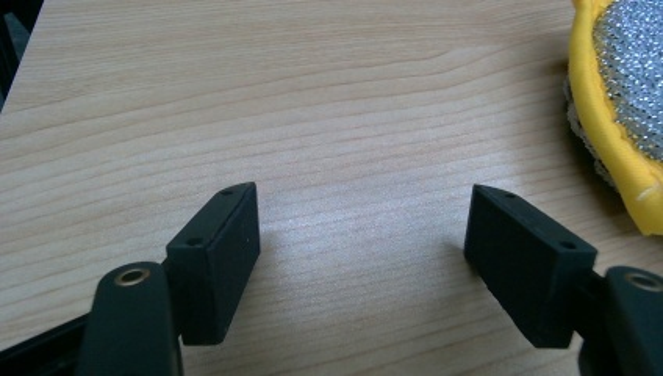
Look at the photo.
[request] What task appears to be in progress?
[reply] The open gripper appears to be positioned over the surface, possibly to pick up or use the item at the right, although the exact task is not clear.
[request] what's the real distance the spot at pixel (568, 190) to the spot at pixel (189, 276)
[reply] ~12.6 cm
[request] how far is the spot at pixel (182, 77) from the scrubber at (624, 101) in real life
[reply] ~16.2 cm
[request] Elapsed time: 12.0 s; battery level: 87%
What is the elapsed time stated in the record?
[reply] The stated elapsed time is 12.0 s.
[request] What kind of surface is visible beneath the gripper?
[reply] The surface is a light-coloured tabletop with a wood-grain pattern.
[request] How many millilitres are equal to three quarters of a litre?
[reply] Three quarters of a litre is equal to 750 millilitres.
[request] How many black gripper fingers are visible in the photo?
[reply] Two gripper fingers.
